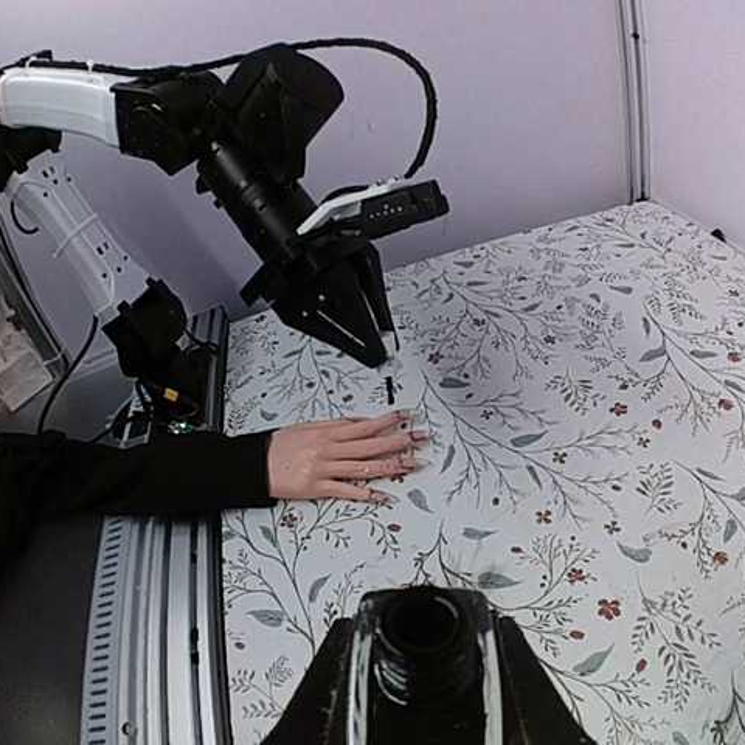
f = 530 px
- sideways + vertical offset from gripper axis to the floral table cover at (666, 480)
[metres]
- 0.201 m right and 0.160 m down.
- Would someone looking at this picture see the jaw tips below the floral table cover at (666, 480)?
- Yes.
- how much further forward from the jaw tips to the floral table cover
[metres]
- 0.252 m.
